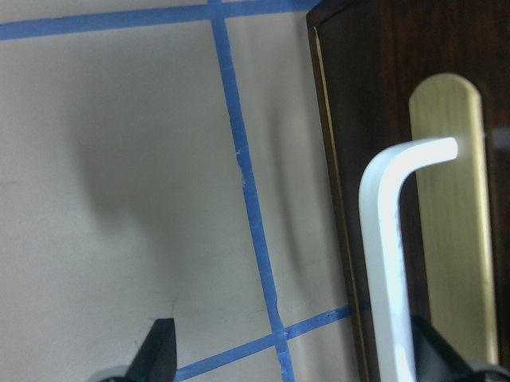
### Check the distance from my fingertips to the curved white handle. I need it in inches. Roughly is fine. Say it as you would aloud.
three inches

